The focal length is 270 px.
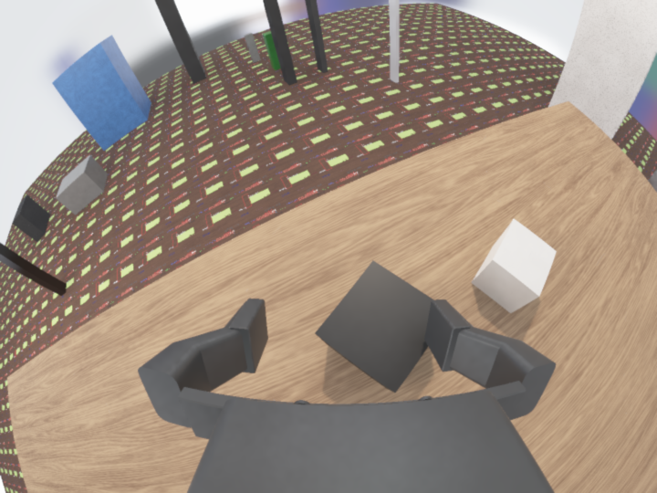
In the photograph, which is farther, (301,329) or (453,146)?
(453,146)

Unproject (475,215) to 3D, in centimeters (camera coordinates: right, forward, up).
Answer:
(15.6, 25.1, 3.3)

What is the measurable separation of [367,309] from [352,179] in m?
1.23

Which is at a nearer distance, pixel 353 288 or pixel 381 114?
pixel 353 288

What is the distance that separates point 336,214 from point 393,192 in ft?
0.22

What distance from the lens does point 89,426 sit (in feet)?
0.59

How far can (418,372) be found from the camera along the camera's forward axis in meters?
0.19

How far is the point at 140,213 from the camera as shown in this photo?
1.47 metres

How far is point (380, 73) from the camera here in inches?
73.52

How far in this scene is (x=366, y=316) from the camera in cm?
16.0

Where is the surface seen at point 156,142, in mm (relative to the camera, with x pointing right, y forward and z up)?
(-1501, 1866, 904)

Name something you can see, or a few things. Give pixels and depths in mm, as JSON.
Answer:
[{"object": "block", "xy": [516, 267], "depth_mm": 170}, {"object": "cube", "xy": [380, 326], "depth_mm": 155}]

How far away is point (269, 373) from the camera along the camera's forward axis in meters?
0.21

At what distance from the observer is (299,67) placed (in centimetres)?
210.3

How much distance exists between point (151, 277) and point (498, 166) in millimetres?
1515

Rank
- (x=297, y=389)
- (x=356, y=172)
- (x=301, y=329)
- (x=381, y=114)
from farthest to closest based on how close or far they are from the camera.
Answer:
(x=381, y=114), (x=356, y=172), (x=301, y=329), (x=297, y=389)

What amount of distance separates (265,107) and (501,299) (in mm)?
2047

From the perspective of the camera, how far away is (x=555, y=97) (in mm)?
827
